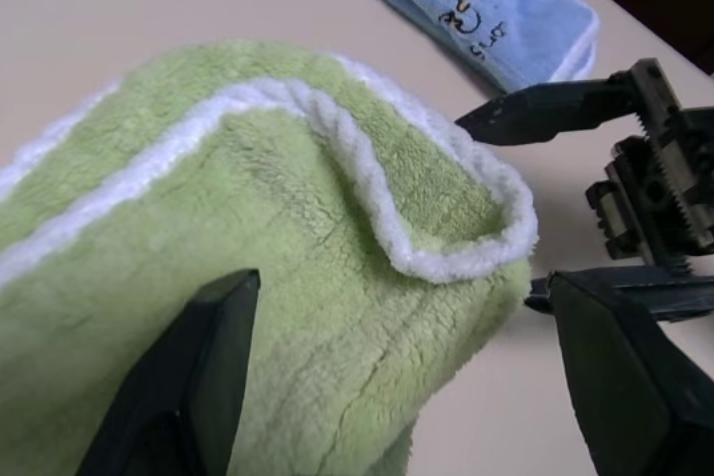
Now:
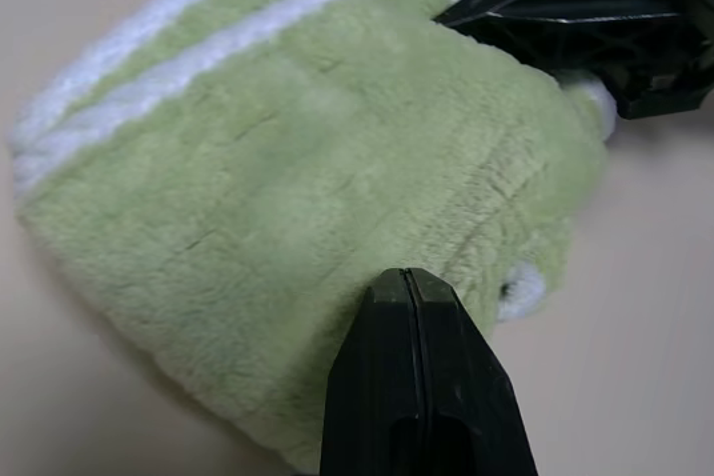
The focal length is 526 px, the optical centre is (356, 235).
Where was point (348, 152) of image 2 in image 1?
hidden
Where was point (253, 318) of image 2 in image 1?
out of view
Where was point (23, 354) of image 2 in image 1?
out of view
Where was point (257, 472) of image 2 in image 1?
out of view
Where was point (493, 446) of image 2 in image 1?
on the gripper
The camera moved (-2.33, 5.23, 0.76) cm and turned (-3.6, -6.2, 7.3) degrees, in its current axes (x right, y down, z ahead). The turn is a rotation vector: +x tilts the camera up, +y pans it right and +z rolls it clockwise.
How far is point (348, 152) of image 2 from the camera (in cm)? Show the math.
In image 1: hidden, so can't triangulate
Depth by eye ≈ 18.1 cm
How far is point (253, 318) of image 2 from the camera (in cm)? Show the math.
In image 1: out of view, so can't triangulate
Depth by eye ≈ 16.1 cm
